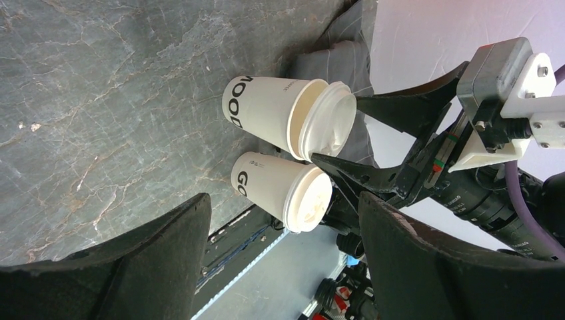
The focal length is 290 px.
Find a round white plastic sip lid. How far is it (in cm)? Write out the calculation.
Position in the image: (330, 118)
Endpoints: (316, 152), (345, 85)
Span in the image = √((345 − 316)² + (152 − 85)²) = 73 px
Real span ≈ 7.3 cm
Depth = focal length × real span / span in the image = 290 × 7.3 / 73 = 29.0 cm
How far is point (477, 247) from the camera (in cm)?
7.9
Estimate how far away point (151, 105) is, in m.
0.275
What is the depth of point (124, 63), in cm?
24.3
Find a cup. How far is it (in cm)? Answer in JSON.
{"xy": [287, 186], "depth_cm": 33.8}
